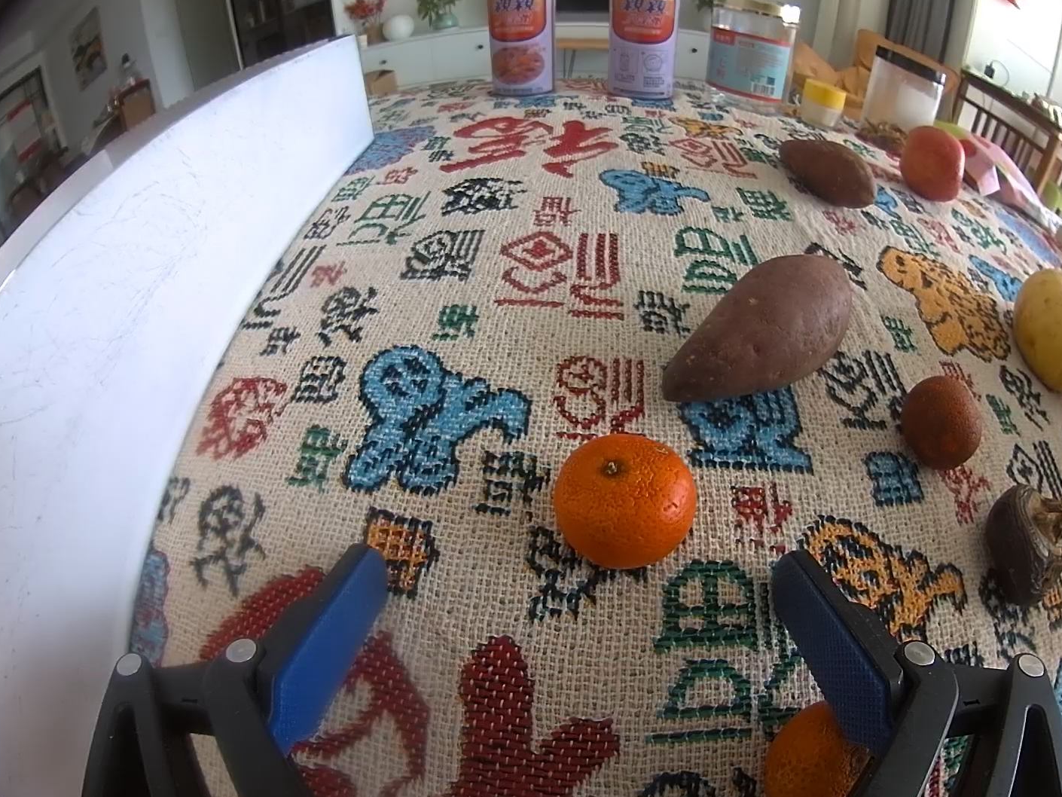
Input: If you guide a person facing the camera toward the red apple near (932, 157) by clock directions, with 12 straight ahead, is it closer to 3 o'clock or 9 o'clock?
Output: 9 o'clock
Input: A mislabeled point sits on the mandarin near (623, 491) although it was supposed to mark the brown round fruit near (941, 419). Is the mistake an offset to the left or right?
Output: left
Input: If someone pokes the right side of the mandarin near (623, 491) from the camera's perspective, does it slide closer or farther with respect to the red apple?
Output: farther
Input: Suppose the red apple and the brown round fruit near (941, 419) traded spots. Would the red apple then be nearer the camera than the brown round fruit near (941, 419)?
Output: yes
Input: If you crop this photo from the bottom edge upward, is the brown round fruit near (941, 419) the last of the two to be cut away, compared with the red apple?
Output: no
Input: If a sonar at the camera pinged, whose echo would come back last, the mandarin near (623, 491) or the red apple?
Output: the red apple
